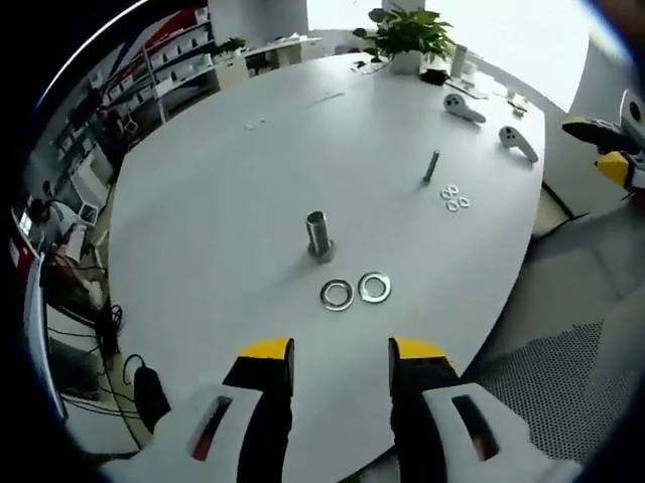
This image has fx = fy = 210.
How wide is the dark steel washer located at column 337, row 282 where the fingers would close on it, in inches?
About 1.3in across.
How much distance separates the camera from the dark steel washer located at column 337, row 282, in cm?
It's about 22.8cm away.
